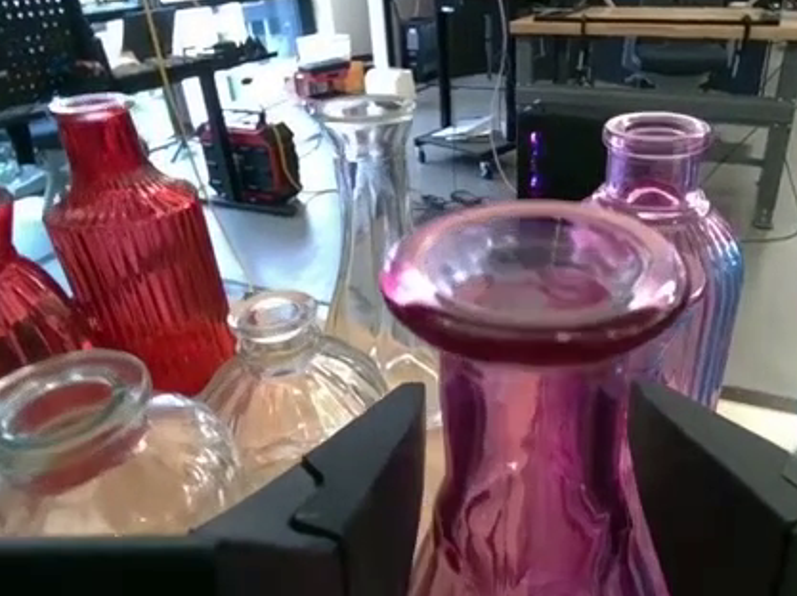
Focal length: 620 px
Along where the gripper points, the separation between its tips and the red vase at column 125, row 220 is 14 cm.
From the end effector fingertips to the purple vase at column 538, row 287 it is 3 cm.
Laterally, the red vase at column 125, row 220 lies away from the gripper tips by 15 cm to the left.
